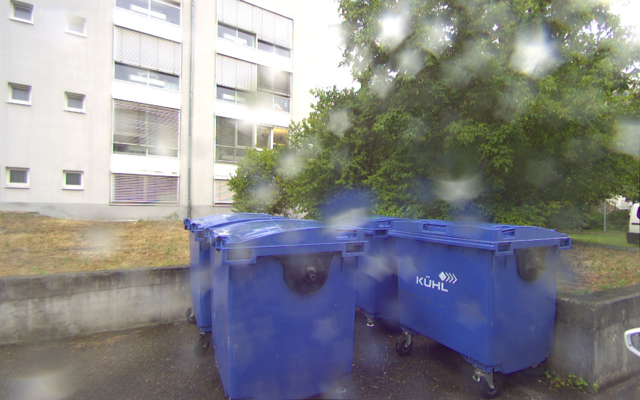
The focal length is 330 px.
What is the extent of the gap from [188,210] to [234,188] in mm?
3937

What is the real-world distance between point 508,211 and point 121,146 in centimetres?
1503

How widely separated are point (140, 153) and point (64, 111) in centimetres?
304

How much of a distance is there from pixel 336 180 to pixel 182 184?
10.9 m

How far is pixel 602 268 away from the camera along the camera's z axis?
4.07m

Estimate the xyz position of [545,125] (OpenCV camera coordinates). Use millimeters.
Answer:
(4371, -1446, 6444)

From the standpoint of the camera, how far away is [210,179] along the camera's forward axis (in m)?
16.5

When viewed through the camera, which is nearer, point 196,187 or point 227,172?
point 227,172

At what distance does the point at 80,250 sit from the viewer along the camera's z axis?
542cm

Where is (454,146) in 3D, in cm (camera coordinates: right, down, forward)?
(267, -109, 664)

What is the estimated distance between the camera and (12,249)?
17.2 feet

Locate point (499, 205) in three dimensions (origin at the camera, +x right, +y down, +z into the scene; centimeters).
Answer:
(377, 5, 698)

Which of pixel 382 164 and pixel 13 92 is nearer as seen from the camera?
pixel 382 164

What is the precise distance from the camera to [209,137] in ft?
54.1

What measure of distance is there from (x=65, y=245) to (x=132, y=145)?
10278 millimetres

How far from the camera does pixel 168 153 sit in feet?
51.1

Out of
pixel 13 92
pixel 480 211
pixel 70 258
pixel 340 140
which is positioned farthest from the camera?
pixel 13 92

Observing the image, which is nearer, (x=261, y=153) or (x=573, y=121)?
(x=573, y=121)

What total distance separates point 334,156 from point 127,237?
5100 millimetres

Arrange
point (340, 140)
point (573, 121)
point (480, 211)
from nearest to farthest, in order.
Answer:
point (573, 121)
point (480, 211)
point (340, 140)

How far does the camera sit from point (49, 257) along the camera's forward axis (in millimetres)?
4711

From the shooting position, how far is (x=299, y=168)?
27.4 feet

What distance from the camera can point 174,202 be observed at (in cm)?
1554
